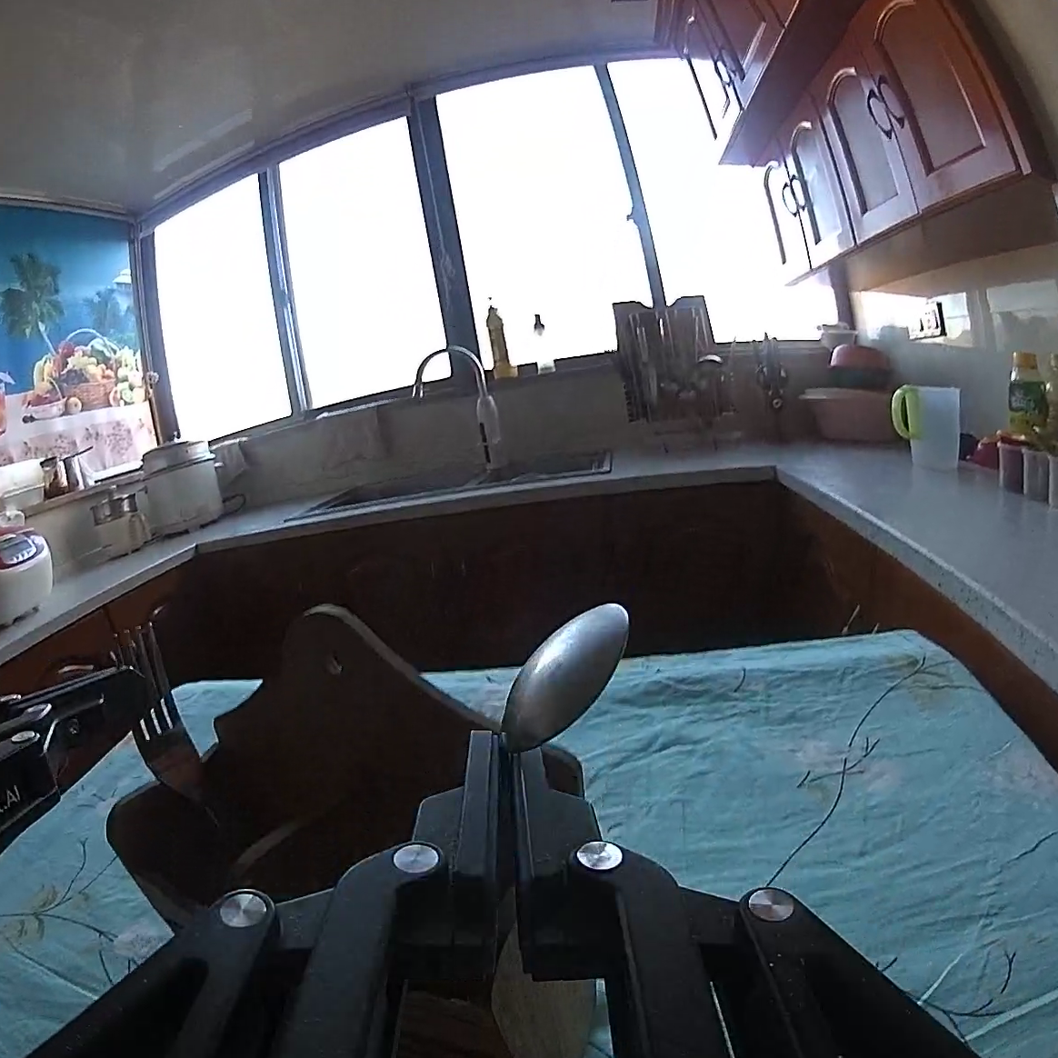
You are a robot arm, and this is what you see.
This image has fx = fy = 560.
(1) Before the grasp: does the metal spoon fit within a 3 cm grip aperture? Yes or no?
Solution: yes
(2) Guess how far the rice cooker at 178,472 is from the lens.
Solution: 157.6 cm from the camera.
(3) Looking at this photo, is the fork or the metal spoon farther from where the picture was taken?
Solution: The fork is the farther one.
